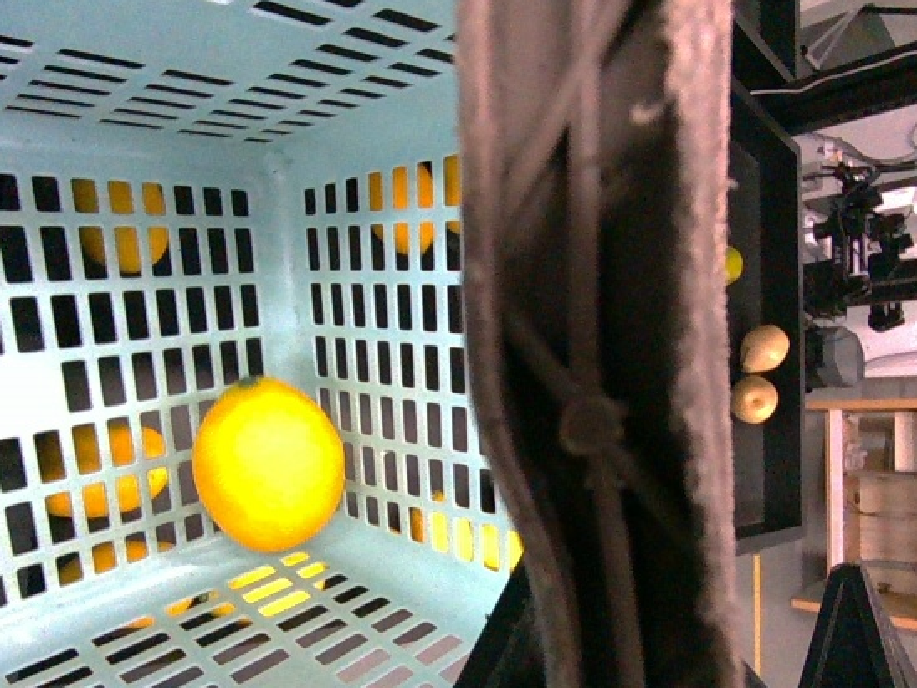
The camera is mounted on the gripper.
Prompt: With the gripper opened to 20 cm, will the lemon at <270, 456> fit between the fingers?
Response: yep

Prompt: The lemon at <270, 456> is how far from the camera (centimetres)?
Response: Roughly 30.9 cm.

